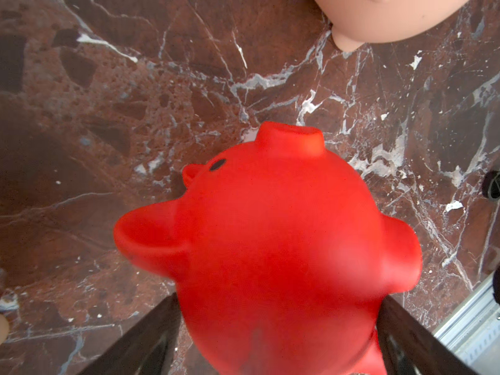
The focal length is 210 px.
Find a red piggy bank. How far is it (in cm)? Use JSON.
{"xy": [279, 249], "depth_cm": 6.8}
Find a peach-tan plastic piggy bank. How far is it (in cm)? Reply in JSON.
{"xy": [372, 21], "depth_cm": 10.4}
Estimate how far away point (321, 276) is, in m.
0.069
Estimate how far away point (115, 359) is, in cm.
6.2
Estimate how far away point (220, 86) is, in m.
0.135
